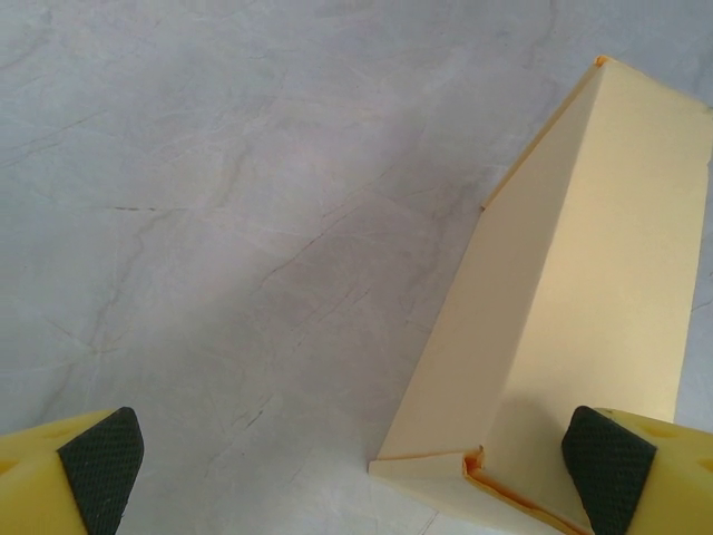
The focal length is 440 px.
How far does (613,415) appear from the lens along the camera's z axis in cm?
8.5

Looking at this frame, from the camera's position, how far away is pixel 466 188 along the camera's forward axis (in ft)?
0.810

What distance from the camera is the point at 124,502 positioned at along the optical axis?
88mm

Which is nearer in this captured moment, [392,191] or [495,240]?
[495,240]

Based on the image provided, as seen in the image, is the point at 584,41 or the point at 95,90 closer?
the point at 95,90

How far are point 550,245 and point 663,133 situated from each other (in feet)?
0.208

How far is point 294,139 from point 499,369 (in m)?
0.179

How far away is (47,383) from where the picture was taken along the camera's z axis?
0.171 m

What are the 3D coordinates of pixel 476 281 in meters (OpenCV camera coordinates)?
(0.049, 0.005, 0.171)

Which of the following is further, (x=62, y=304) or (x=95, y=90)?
(x=95, y=90)

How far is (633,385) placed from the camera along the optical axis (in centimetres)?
9.9

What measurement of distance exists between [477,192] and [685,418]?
0.502 ft

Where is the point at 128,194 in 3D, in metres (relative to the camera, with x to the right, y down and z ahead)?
(-0.107, -0.036, 0.210)

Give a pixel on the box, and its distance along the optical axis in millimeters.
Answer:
[579, 279], 110 millimeters

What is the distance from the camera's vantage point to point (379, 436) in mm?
185

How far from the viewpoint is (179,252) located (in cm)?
20.3

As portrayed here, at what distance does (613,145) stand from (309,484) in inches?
6.35

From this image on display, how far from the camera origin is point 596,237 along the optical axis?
0.115m
